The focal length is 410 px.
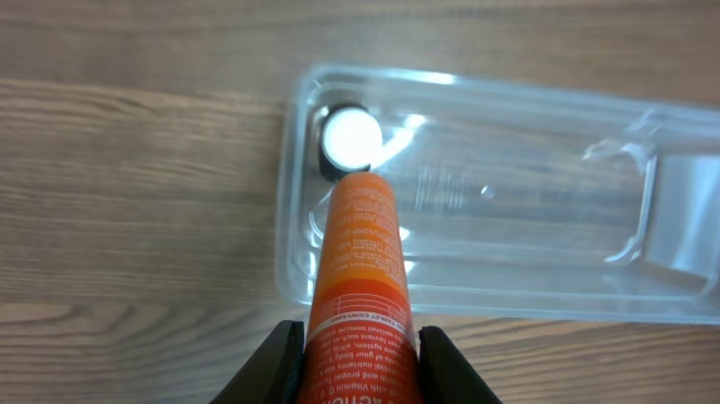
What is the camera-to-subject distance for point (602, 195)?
348 millimetres

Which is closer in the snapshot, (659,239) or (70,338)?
(70,338)

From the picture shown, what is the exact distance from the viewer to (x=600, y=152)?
13.51 inches

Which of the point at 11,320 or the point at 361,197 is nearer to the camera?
the point at 361,197

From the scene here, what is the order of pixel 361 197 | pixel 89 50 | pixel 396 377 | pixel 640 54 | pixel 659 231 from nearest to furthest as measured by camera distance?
pixel 396 377, pixel 361 197, pixel 89 50, pixel 640 54, pixel 659 231

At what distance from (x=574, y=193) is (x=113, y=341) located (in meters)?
0.387

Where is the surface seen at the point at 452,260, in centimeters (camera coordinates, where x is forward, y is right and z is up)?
(33.6, 7.6, -4.8)

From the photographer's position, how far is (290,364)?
77 mm

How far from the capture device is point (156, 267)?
0.304 m

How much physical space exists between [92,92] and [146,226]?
10.2 cm

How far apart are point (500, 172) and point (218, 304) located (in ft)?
0.811

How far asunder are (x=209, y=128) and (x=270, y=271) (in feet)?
0.384

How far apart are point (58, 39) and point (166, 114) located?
0.282 ft

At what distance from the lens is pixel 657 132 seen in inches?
13.73

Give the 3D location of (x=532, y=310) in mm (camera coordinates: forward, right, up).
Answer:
(351, 148, -94)

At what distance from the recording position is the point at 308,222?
1.036 feet

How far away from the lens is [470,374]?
7.0cm

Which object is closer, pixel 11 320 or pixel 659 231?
pixel 11 320

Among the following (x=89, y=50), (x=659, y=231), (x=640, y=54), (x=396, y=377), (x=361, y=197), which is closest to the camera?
(x=396, y=377)

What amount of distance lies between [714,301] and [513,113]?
0.266 metres

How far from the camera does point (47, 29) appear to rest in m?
0.276

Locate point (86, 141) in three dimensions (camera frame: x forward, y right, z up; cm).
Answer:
(28.7, -19.5, 4.3)

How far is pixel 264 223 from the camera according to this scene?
0.311 m
